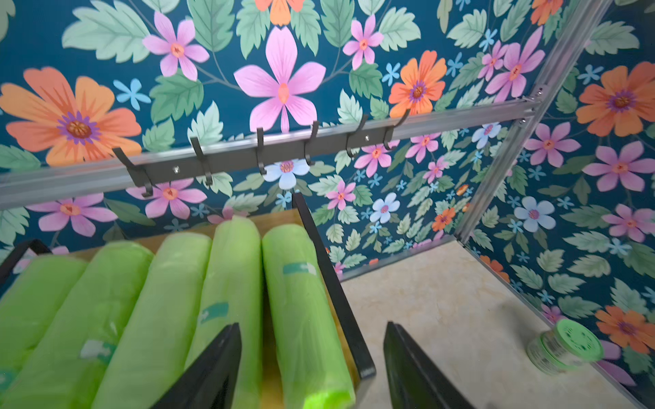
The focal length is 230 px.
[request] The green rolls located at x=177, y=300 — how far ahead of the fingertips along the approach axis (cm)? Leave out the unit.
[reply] 5.6
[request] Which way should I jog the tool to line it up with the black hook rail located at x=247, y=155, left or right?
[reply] left
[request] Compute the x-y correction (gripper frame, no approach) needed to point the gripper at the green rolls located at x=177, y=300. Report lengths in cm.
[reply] 10.0 to the left, 4.4 down
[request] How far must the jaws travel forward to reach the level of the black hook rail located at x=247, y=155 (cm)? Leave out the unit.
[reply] 26.4
